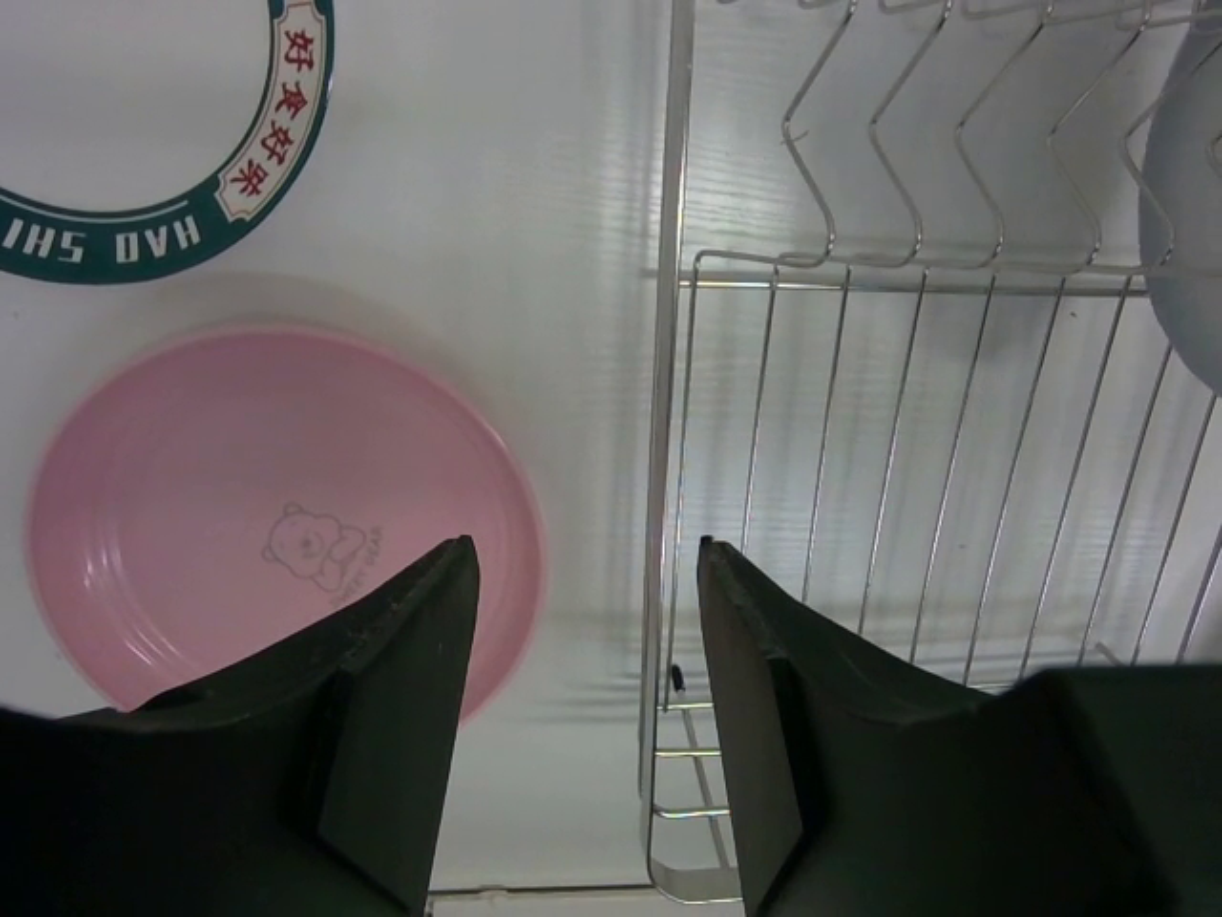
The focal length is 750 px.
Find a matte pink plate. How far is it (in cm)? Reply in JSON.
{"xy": [252, 476], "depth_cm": 30.6}
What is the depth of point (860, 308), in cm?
31.8
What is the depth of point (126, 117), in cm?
25.8
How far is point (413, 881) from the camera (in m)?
0.102
